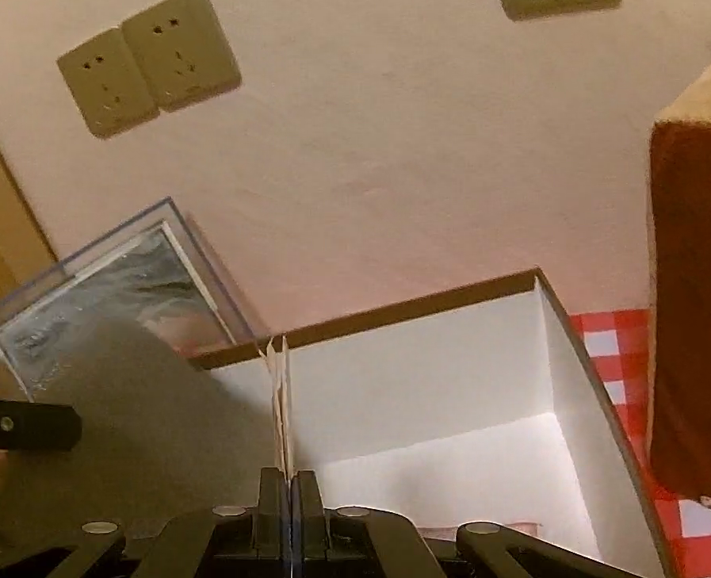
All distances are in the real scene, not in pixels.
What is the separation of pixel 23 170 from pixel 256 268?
287 millimetres

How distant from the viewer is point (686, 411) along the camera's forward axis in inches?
10.74

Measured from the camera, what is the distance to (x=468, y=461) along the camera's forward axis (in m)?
0.381

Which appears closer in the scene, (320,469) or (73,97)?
(320,469)

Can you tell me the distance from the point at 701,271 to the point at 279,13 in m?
0.343

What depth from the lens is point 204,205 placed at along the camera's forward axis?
20.97 inches

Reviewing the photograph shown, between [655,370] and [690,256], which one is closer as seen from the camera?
[690,256]

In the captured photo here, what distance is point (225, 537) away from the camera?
91 millimetres

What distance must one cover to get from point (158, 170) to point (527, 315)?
35.7cm

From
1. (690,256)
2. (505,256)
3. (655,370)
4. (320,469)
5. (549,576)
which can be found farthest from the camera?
(505,256)

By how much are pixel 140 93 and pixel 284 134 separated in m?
0.136

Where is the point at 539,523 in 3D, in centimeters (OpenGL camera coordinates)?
(11.3, -13.7, -32.3)

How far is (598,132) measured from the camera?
0.403 meters

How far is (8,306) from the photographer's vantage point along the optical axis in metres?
0.442

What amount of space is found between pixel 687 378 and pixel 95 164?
0.530m

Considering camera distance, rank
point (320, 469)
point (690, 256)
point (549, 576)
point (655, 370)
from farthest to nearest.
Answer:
point (320, 469)
point (655, 370)
point (690, 256)
point (549, 576)

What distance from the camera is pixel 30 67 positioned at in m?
0.489

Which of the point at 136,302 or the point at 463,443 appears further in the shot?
the point at 136,302

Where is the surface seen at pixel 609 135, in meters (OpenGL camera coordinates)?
(0.189, 0.115, -0.400)

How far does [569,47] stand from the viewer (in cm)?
37.5

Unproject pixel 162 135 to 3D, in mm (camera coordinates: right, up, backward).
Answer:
(-170, 140, -502)

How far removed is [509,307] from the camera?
35.0 cm

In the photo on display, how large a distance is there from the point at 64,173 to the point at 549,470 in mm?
524
